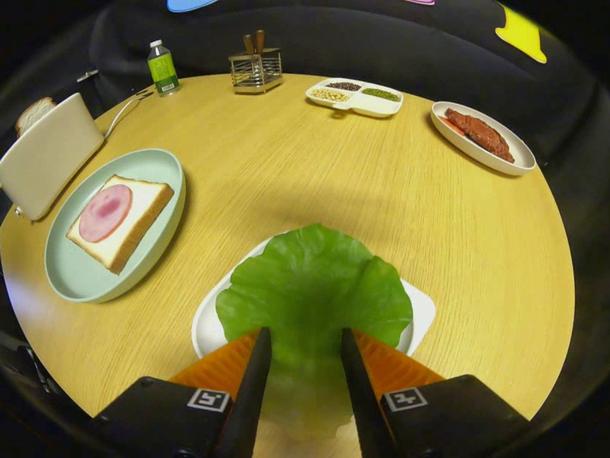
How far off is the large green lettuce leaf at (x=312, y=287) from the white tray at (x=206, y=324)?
0.088 meters

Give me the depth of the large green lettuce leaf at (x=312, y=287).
0.165 meters

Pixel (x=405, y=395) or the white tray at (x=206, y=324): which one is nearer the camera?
Pixel (x=405, y=395)

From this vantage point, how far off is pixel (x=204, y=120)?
0.366 meters

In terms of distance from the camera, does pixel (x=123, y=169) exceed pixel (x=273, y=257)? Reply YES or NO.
YES

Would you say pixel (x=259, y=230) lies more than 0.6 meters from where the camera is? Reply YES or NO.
NO

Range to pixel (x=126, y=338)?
0.159 meters

